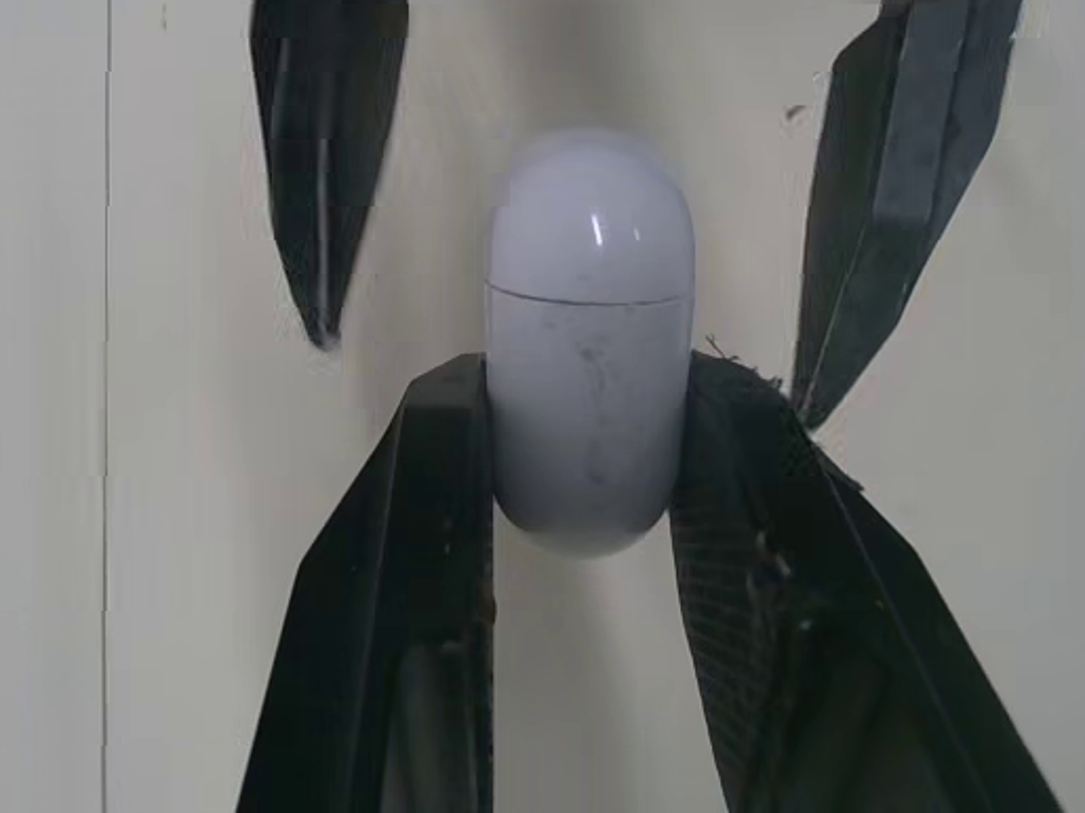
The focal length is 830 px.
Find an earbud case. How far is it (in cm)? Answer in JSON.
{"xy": [593, 352], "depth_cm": 7.6}
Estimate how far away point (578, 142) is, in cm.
8.4
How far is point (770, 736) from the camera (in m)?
0.063
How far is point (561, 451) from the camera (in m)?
0.079
